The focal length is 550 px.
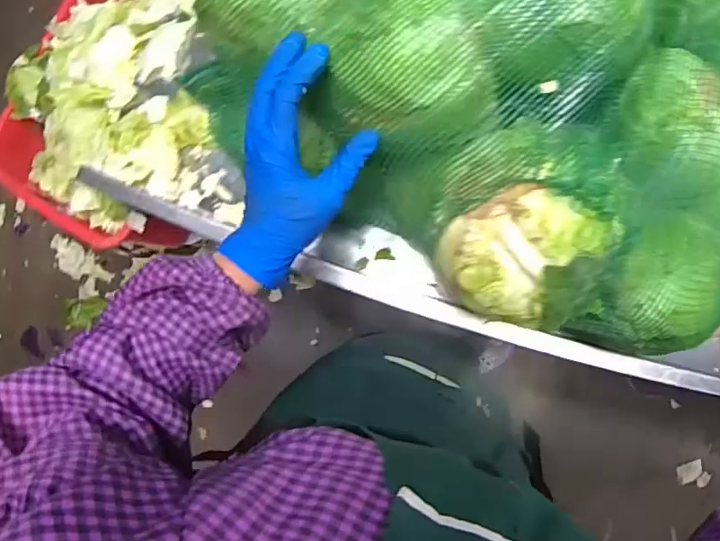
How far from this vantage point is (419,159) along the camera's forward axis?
19.97 inches

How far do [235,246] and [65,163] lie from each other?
54.0cm

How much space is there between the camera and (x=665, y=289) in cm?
39.4

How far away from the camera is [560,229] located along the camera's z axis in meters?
0.353

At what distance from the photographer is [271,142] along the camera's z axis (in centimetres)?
38.6

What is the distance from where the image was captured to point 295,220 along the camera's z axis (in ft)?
1.303

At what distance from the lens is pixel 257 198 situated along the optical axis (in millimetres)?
401

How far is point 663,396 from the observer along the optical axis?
1.316 metres

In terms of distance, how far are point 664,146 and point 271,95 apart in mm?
298

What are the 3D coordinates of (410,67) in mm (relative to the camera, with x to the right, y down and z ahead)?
(34, -143, 372)

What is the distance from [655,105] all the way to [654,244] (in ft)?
0.371

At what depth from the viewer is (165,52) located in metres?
0.668

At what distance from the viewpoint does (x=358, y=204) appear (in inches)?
22.41

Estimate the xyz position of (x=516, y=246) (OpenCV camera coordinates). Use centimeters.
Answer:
(10.6, -1.5, 36.6)

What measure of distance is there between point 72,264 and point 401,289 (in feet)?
4.078

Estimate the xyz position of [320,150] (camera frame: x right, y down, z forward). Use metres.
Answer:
(-0.036, -0.107, 0.492)
